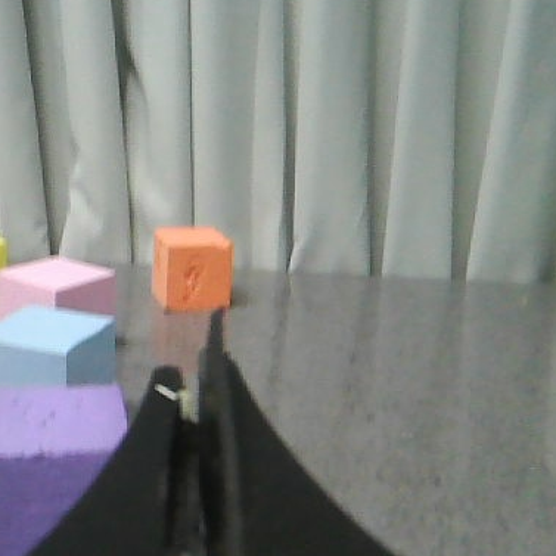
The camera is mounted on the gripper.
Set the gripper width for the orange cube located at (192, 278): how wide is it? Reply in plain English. The breadth of the orange cube located at (192, 278) is about 2.8 inches.
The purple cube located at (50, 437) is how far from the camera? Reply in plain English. By my estimate, the purple cube located at (50, 437) is 11.4 inches from the camera.
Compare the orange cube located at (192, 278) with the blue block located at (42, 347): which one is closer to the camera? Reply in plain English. Between the blue block located at (42, 347) and the orange cube located at (192, 278), the nearer to the camera turns out to be the blue block.
